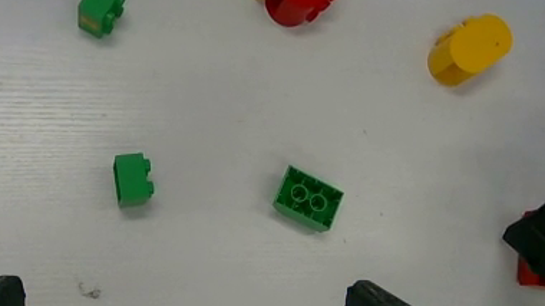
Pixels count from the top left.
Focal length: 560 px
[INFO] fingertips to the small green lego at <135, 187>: 0.24 m
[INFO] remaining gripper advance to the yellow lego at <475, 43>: 0.32 m
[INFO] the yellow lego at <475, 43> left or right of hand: Right
